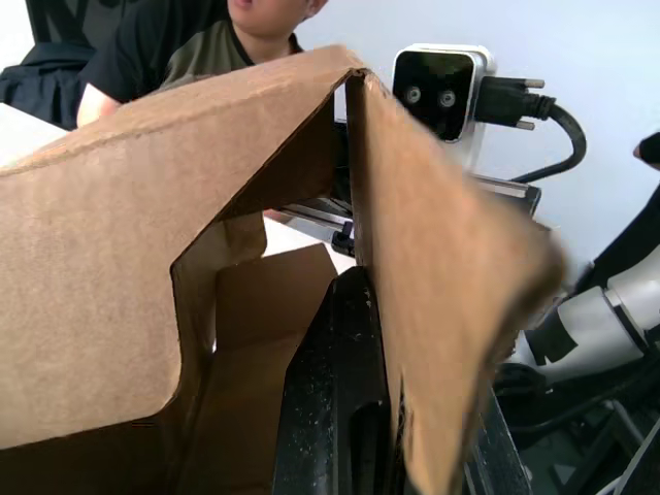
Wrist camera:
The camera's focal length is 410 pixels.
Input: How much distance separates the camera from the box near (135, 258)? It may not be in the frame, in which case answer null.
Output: approximately 54 mm
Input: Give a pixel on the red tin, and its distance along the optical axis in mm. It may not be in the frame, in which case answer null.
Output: null
